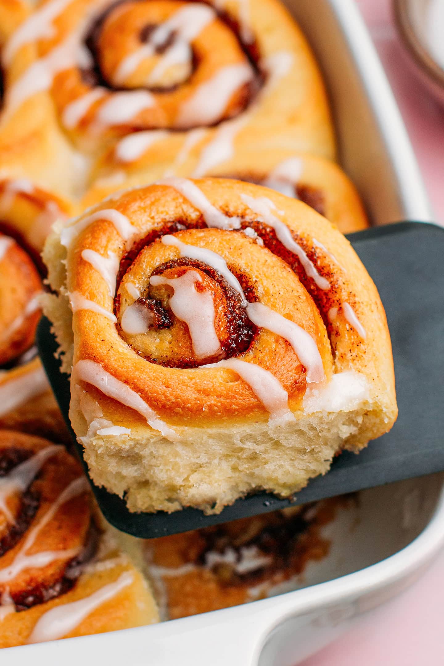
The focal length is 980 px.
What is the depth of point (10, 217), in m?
0.327
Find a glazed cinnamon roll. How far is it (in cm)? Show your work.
Position in the image: (214, 343)
Edges: (47, 244), (377, 436)
Size in the image = √((377 - 47)² + (436 - 244)²) = 382 px
Real size ≈ 9.3 cm
Depth = focal length · real size / size in the image = 980 · 9.3 / 382 = 23.9 cm
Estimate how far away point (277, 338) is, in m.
0.232
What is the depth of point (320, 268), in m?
0.245
